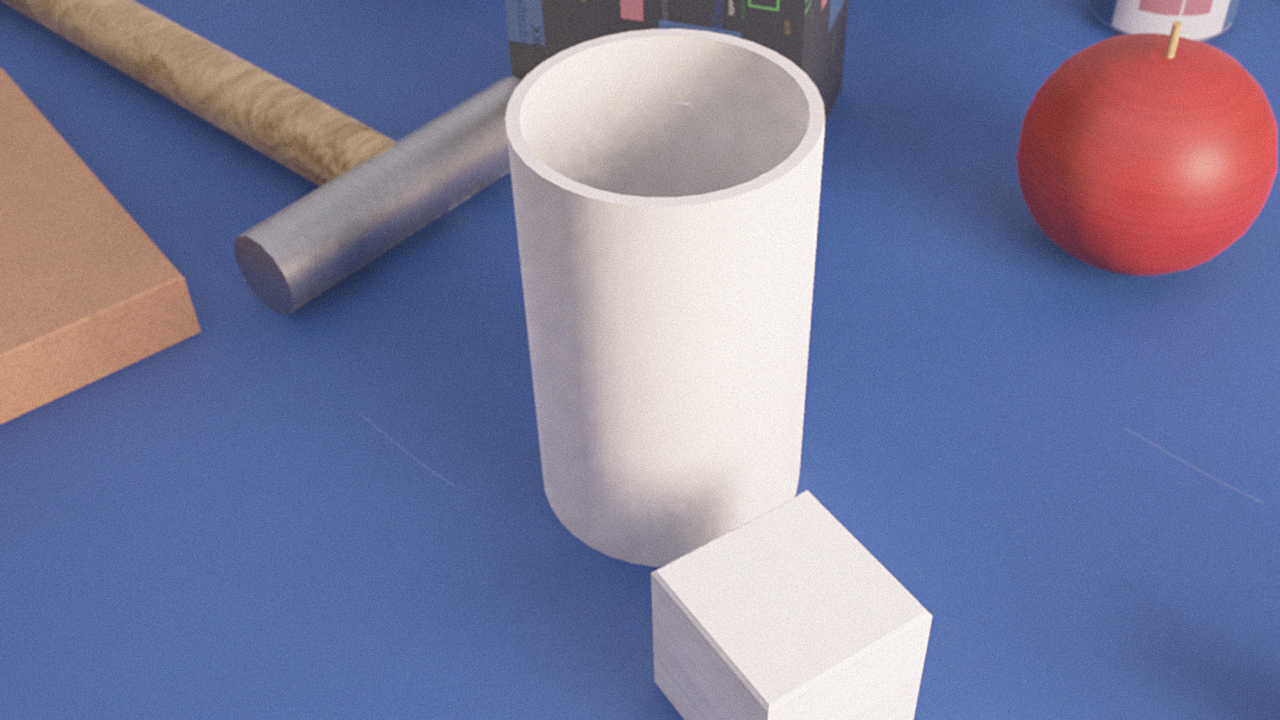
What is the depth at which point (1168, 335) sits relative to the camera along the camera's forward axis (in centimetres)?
41.6

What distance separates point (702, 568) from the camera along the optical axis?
0.306 m

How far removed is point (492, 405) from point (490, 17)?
0.214 metres

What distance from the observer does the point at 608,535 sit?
0.357 metres

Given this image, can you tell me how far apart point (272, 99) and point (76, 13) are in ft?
0.354

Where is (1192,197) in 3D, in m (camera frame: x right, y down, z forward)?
(0.150, -0.044, 0.393)

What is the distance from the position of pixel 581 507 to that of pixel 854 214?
0.517 ft

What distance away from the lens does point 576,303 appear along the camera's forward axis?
30.8 cm

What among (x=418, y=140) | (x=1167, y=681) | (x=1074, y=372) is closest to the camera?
(x=1167, y=681)

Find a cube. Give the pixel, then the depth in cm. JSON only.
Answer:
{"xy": [787, 625], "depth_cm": 29.4}

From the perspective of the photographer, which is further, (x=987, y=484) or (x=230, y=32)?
(x=230, y=32)

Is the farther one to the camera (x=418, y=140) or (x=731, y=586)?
(x=418, y=140)

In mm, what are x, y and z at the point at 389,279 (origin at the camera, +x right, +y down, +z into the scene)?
(-77, -25, 444)

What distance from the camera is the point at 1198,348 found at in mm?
412

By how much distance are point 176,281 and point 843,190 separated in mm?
210

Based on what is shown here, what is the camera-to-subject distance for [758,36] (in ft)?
1.436

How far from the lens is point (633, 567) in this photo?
35.9cm

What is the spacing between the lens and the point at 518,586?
356 millimetres
